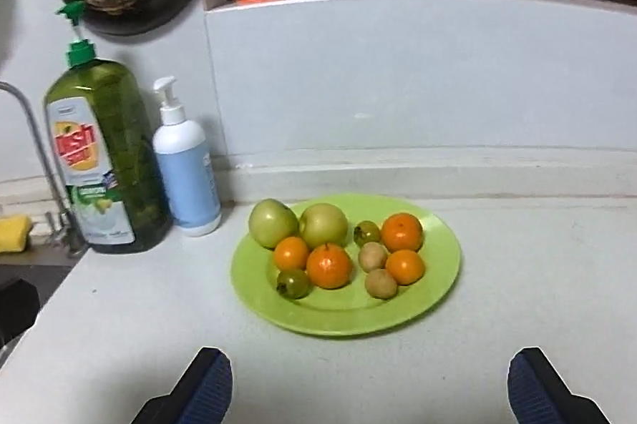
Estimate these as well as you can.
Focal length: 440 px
Q: Which side of the image would the green apple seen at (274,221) move toward on its way to the sink tap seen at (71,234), the left or the right?
A: Left
Q: Would the green dish soap bottle need to be nudged right or left to be horizontally centred in the image?
A: Right
Q: From the camera's view, compared with the green plate seen at (346,312), is the sink tap right or left?
A: Left
